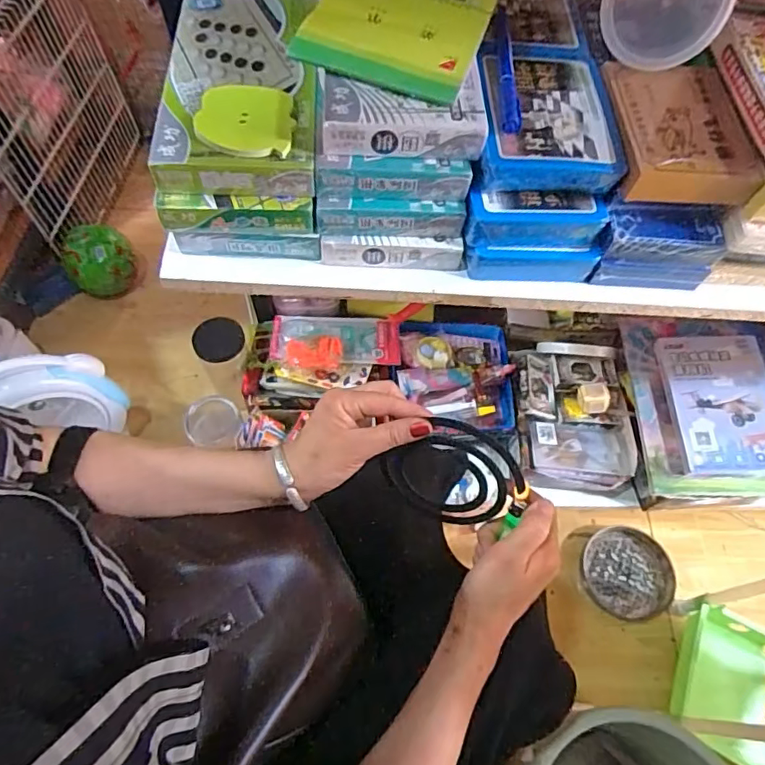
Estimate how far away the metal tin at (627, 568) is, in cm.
88.2
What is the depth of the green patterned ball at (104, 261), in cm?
109.8
